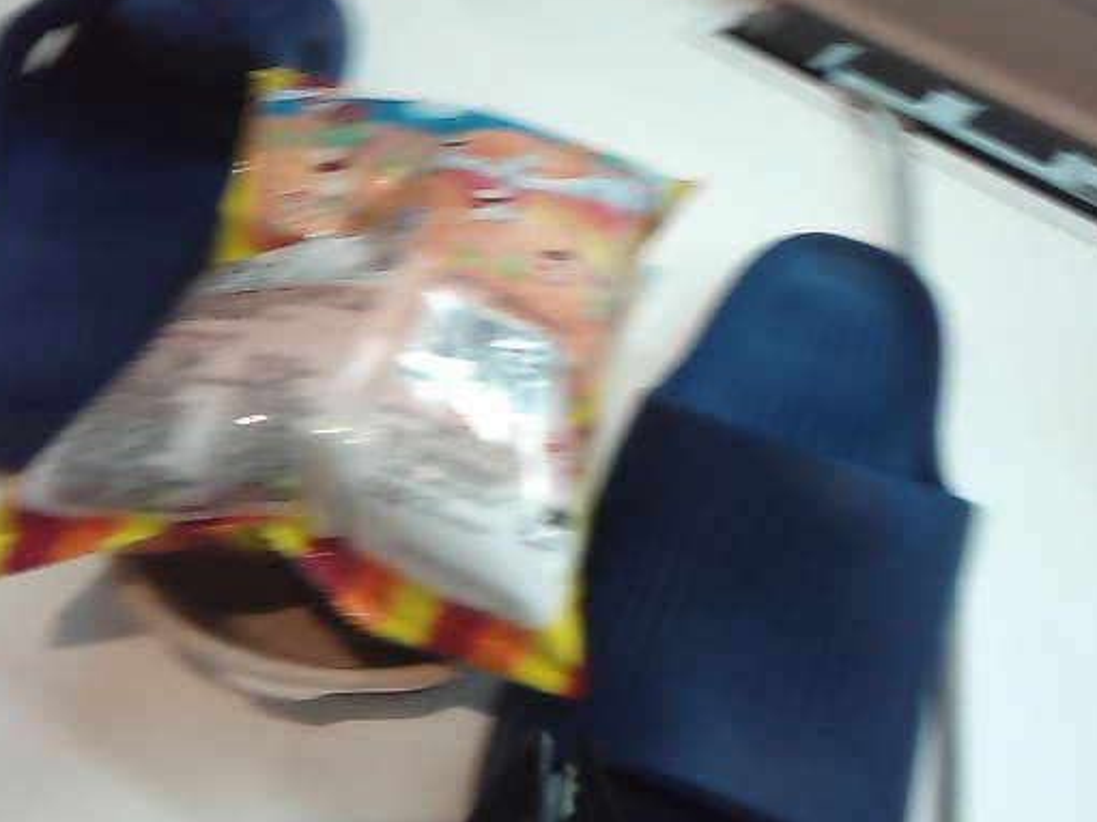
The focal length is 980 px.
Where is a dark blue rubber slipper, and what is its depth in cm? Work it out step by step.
Location: (779, 545)
Endpoints: (594, 531), (947, 608)
Size in pixels = √((947 − 594)² + (608 − 531)²) = 361 px
Actual size ≈ 9.2 cm
Depth = focal length × actual size / size in pixels = 980 × 9.2 / 361 = 25.0 cm
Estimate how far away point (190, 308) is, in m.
0.242
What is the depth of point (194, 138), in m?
0.377
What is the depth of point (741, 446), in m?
0.249
